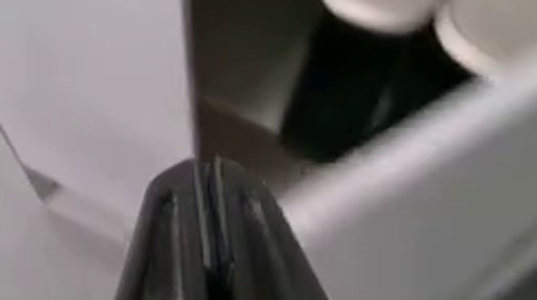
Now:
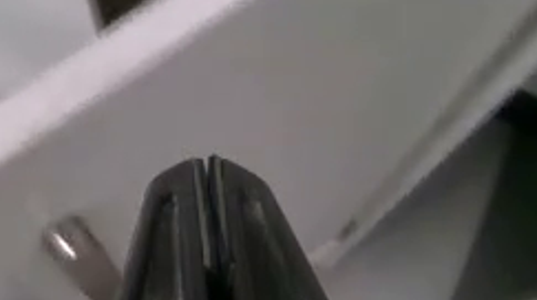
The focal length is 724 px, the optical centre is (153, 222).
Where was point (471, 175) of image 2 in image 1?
[531, 293]
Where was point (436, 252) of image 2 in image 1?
out of view
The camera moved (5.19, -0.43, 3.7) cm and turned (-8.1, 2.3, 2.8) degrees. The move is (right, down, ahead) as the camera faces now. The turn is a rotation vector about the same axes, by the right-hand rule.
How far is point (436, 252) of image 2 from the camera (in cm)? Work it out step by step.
Same point in image 1: out of view, so can't triangulate
Estimated depth ≈ 100.0 cm
